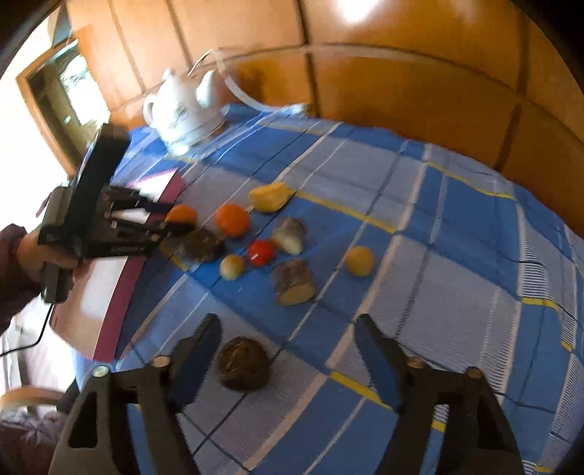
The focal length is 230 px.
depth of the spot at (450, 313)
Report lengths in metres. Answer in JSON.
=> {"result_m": 0.162}
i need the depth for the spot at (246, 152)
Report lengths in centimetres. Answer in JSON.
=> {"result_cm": 35.2}
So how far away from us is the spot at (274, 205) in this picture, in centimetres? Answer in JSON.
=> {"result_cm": 25.5}
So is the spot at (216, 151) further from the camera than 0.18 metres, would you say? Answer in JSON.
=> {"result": true}
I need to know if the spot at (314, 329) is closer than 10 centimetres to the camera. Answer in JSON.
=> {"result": false}
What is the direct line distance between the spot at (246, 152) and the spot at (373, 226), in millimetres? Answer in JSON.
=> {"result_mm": 250}
